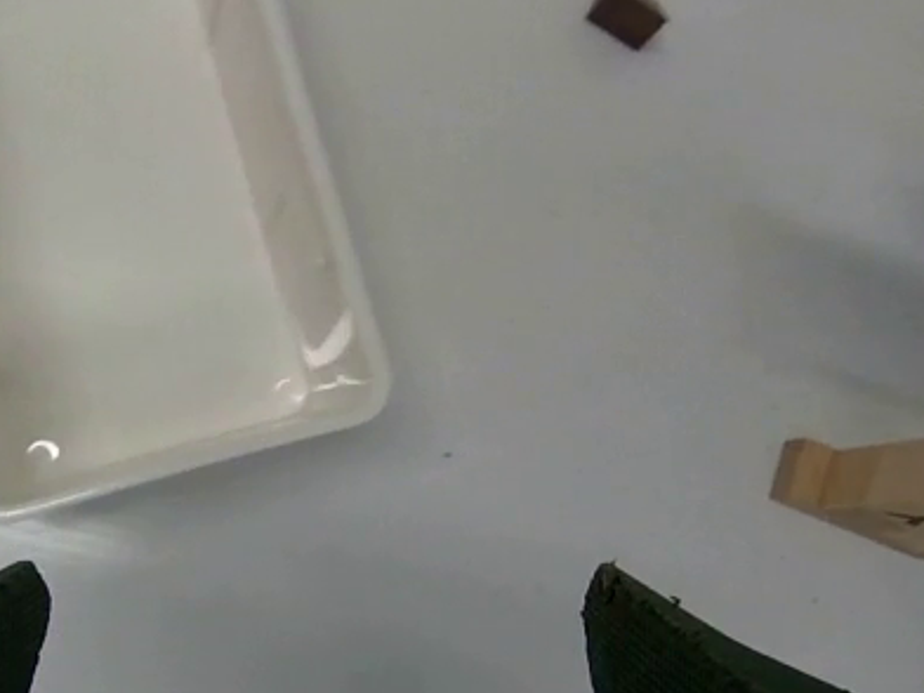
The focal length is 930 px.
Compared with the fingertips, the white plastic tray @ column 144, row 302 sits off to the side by 7.9 centimeters to the left.
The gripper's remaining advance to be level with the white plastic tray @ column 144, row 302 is 21.4 centimeters.
